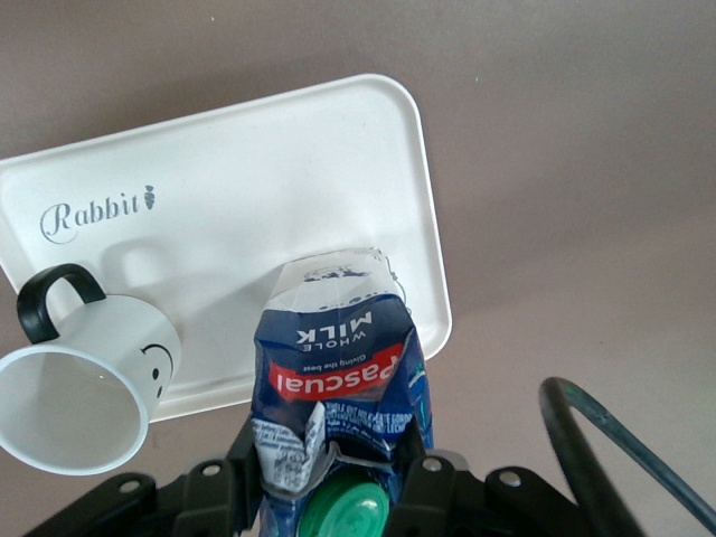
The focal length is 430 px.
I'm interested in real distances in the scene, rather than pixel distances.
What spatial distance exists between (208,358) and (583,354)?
319 millimetres

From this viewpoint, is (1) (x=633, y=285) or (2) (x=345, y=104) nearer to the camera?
(2) (x=345, y=104)

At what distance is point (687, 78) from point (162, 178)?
1.218 ft

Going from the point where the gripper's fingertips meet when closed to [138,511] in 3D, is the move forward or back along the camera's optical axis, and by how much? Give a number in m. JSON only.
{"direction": "back", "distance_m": 0.062}

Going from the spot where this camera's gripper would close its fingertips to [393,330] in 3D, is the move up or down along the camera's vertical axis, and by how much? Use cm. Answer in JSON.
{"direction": "up", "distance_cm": 3.4}

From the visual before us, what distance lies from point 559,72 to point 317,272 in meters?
0.214

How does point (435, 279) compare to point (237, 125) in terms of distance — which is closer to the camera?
point (237, 125)

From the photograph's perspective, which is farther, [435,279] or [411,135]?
[435,279]

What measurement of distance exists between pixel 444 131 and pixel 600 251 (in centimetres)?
16.1

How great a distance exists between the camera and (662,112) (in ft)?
1.008

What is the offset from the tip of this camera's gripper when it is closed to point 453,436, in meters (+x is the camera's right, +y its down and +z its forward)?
(0.098, 0.096, 0.239)

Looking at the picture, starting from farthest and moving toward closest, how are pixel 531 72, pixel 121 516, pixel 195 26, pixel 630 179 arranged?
pixel 630 179, pixel 531 72, pixel 195 26, pixel 121 516

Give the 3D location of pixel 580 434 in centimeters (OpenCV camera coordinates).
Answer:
(5.3, 3.9, 10.3)

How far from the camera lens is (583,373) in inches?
15.20

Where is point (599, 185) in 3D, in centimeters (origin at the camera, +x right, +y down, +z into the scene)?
(17.9, -6.4, 32.3)

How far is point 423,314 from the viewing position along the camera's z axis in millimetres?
347

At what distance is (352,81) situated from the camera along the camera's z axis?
0.282 metres

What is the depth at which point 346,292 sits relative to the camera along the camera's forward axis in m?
0.225

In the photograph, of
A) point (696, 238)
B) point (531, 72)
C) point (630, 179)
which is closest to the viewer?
point (531, 72)

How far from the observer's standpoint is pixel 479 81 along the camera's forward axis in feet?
0.957

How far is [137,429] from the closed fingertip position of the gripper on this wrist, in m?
0.178

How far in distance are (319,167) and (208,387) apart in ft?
0.663

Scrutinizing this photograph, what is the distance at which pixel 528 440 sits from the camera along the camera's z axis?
41.1cm

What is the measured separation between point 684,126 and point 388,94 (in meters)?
0.219

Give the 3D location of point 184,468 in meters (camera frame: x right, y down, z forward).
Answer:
(-0.161, 0.181, 0.392)

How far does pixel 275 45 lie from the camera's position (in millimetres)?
276

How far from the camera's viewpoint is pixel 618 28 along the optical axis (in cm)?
28.5
